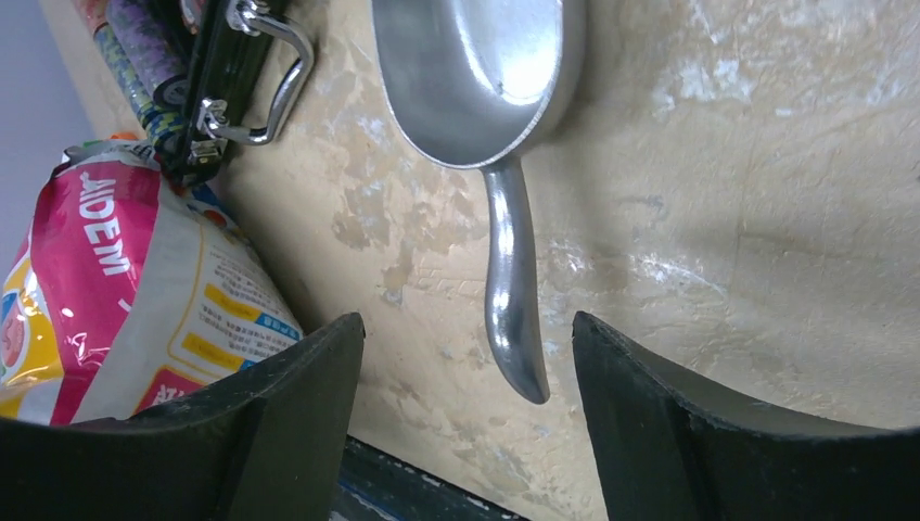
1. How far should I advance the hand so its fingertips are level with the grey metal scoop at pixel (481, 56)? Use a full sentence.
To be level with the grey metal scoop at pixel (481, 56), the gripper must still advance 10.2 cm.
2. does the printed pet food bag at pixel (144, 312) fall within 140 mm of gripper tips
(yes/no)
No.
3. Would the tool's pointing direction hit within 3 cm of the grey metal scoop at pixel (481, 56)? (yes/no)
No.
